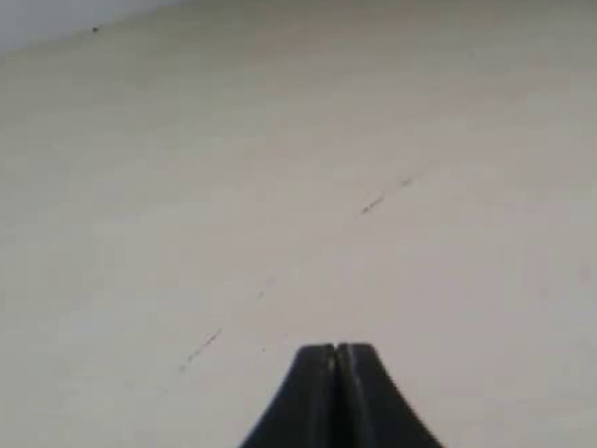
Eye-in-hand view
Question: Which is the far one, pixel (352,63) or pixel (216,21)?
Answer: pixel (216,21)

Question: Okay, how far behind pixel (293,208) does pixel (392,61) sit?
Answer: approximately 8 centimetres

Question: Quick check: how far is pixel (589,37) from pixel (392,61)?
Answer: approximately 13 centimetres

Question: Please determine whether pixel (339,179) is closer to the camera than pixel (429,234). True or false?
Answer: false

